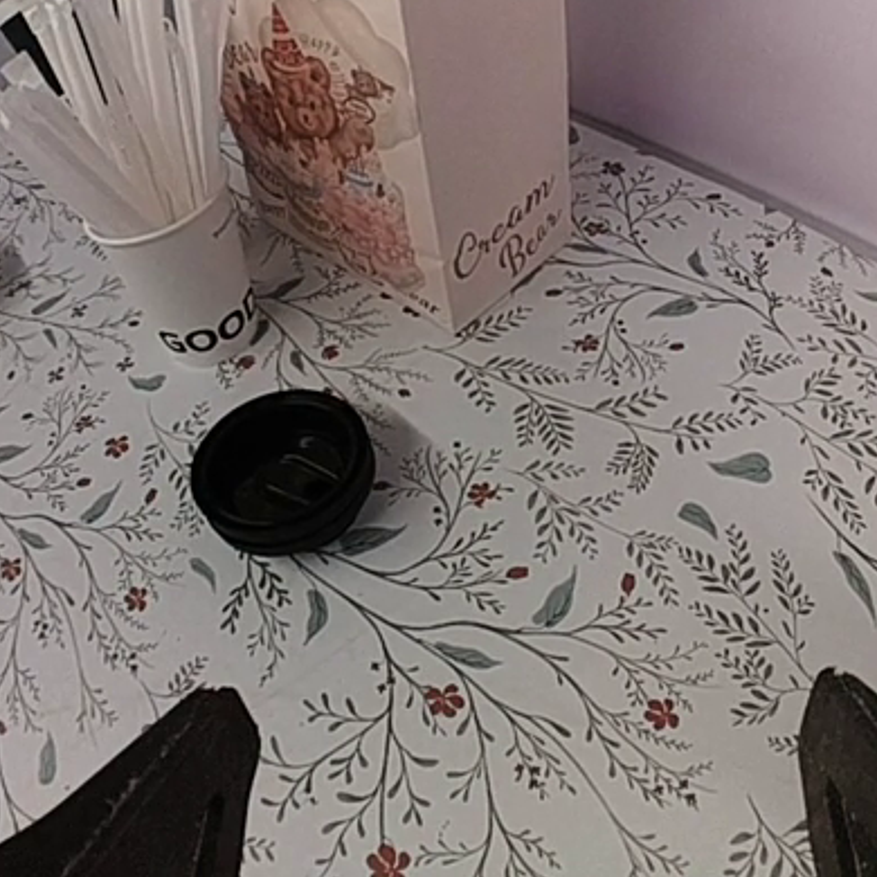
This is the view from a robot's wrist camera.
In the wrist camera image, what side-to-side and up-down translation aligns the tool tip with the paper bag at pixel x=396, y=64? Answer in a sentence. In the plane at right angles to the fingers, the tool must move to align with the paper bag by 52 mm to the left and 60 mm up.
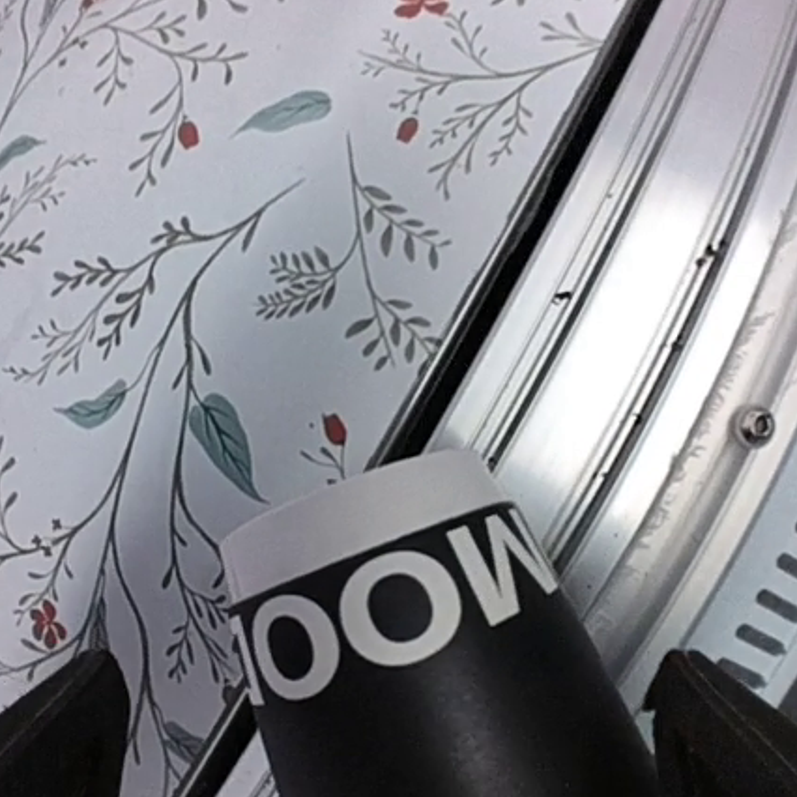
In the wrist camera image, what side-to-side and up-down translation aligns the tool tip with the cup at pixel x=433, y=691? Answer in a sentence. In the plane at right angles to the fingers, the tool must move to align with the cup at pixel x=433, y=691 by 7 mm to the right and 4 mm up.
